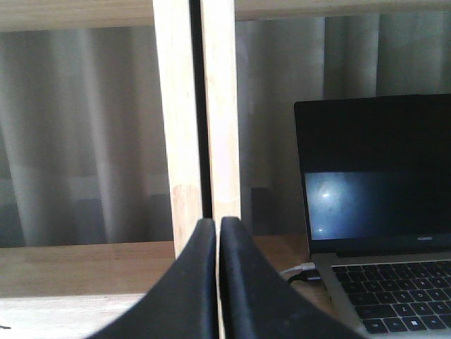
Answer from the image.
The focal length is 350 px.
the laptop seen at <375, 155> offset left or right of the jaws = Right by 22 cm
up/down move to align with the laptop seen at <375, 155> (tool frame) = Down by 11 cm
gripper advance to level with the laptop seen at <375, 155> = 34 cm
